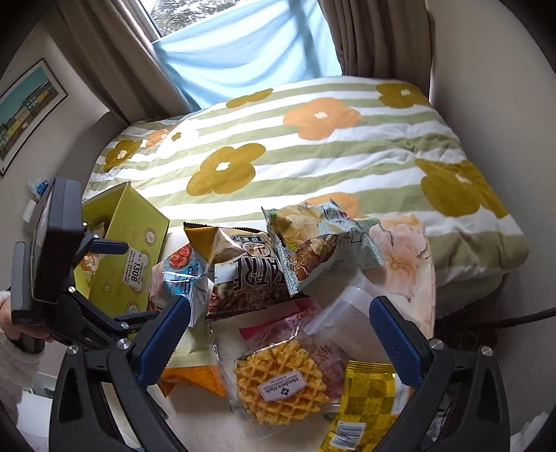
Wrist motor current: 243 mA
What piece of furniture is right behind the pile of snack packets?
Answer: A bed
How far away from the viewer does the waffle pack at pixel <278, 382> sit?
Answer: 6.5 inches.
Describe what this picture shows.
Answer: A black gripper is held over a pile of packaged snacks and a green box, with a bed covered in a striped, flowered spread behind them.
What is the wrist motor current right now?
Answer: 243 mA
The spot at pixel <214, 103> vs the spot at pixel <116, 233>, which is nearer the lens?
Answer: The spot at pixel <116, 233>.
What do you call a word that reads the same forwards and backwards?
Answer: A palindrome
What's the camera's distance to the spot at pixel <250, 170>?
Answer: 26.2 inches.
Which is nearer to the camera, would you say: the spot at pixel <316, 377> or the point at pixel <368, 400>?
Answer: The point at pixel <368, 400>.
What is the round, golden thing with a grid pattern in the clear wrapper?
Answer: It looks like a packaged waffle.
